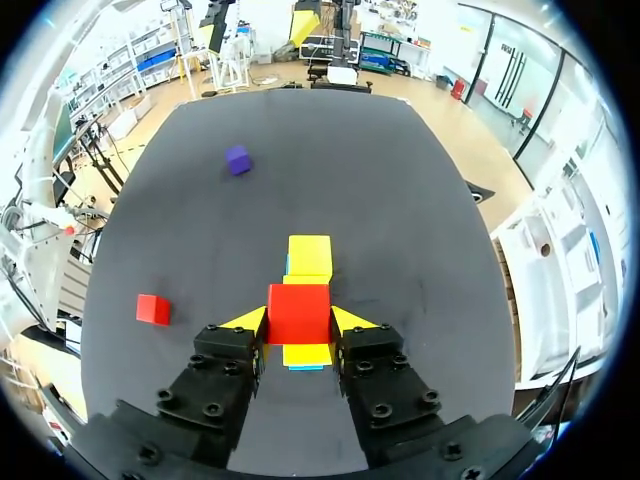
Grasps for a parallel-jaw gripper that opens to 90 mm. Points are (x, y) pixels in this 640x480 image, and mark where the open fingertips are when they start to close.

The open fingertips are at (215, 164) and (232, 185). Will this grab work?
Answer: No

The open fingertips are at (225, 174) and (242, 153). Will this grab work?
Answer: Yes

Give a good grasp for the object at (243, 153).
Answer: [[222, 170], [253, 157]]

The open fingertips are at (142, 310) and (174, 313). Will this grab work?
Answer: Yes

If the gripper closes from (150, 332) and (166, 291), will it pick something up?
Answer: Yes

